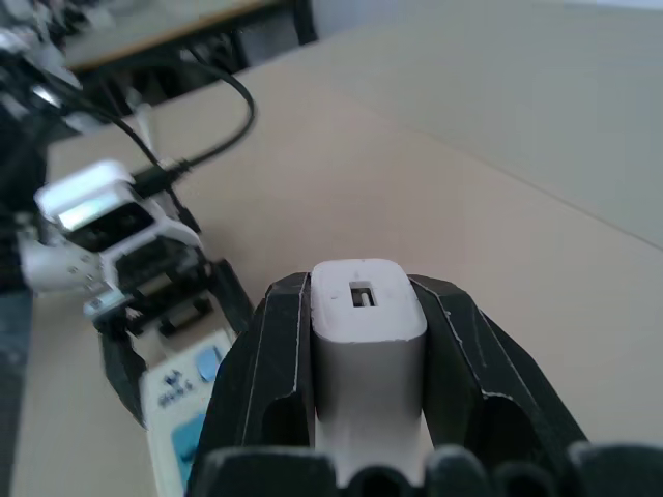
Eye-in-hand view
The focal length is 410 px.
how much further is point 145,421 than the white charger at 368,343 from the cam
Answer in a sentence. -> The gap is 13.7 cm.
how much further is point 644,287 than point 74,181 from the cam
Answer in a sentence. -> The gap is 3.3 cm.
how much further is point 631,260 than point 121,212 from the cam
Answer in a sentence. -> The gap is 4.2 cm.
